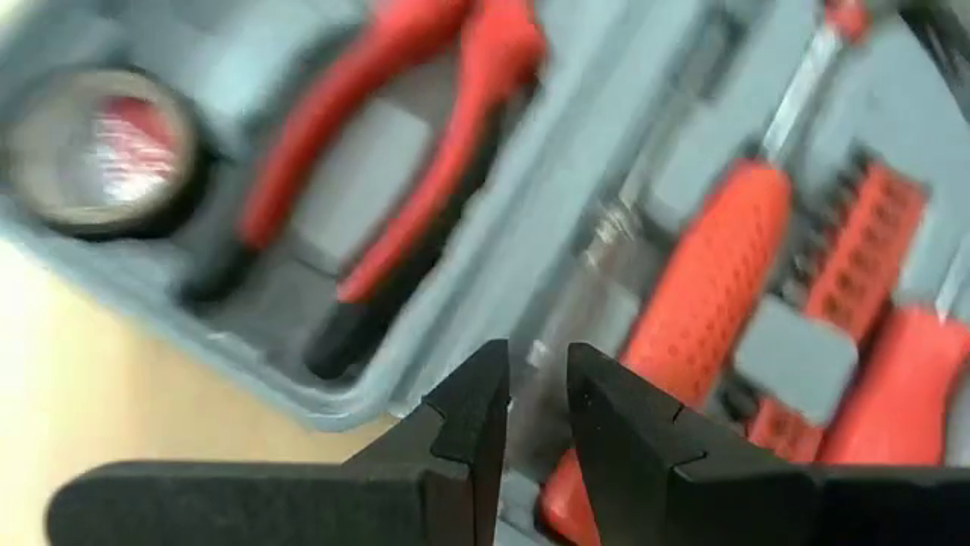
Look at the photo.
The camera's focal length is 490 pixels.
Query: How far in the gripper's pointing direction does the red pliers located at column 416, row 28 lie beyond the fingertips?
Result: Approximately 1.7 inches.
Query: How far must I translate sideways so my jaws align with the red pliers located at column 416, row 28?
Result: 1.1 inches left.
